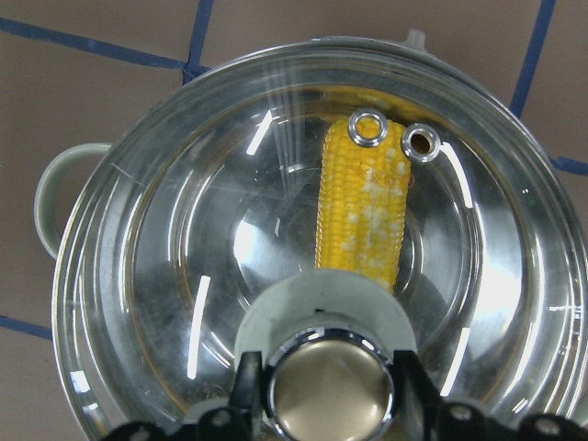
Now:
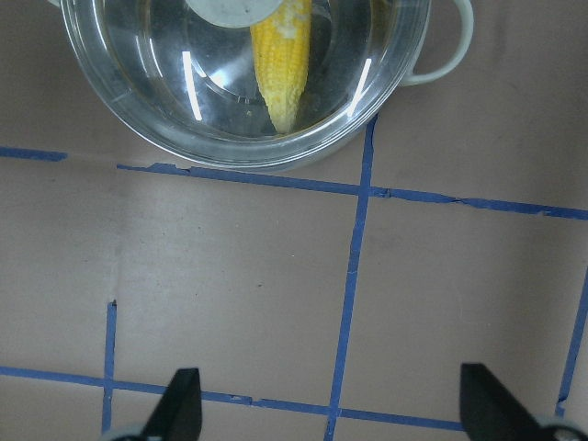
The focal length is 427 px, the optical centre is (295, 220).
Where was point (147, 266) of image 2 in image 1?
out of view
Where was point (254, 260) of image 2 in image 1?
out of view
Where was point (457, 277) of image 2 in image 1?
out of view
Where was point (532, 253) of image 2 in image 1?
out of view
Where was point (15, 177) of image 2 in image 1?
[1, 350]
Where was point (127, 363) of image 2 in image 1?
out of view
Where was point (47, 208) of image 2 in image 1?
[35, 389]
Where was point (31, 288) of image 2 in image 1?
out of view
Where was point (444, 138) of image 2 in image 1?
hidden
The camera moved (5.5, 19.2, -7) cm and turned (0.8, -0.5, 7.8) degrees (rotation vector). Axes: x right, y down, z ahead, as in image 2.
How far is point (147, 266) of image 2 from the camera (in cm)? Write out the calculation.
Same point in image 1: out of view, so can't triangulate
Depth ≈ 43.9 cm
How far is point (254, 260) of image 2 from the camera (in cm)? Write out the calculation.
Same point in image 1: out of view, so can't triangulate
Depth ≈ 43.3 cm
